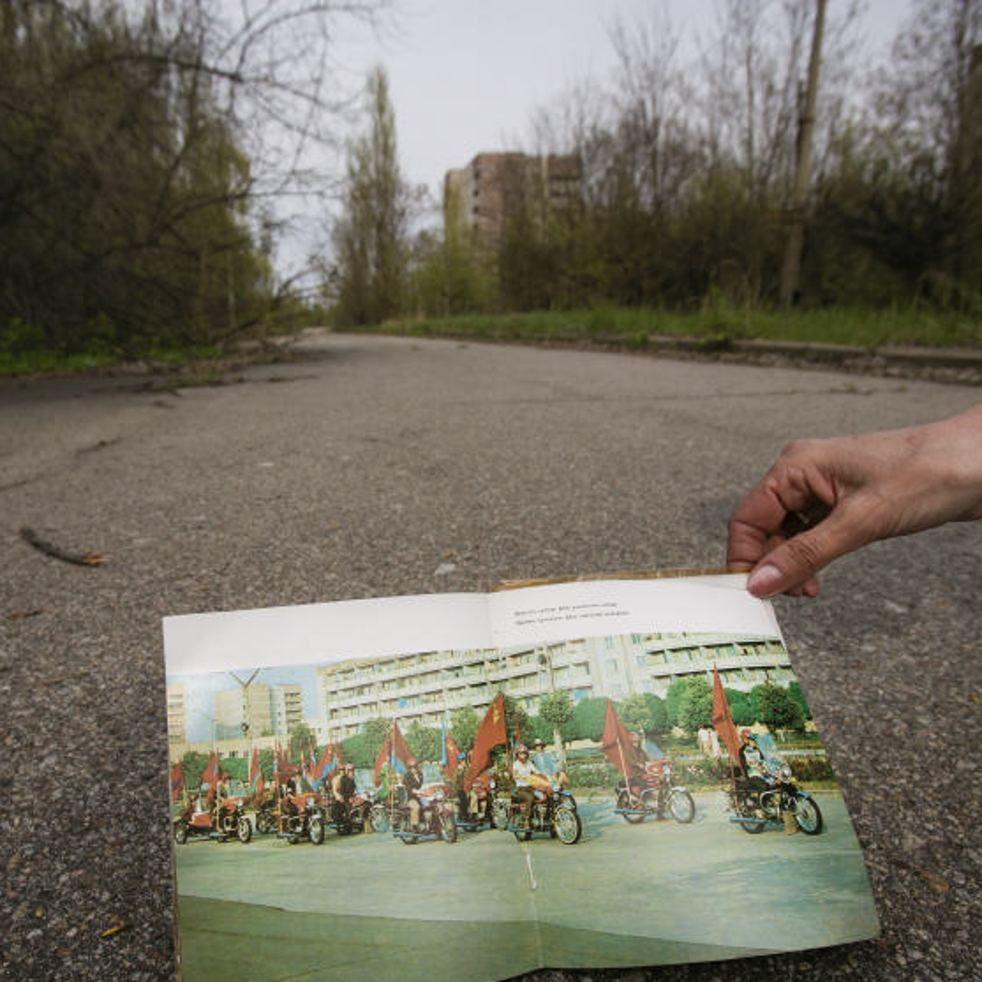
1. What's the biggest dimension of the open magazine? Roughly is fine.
38 cm
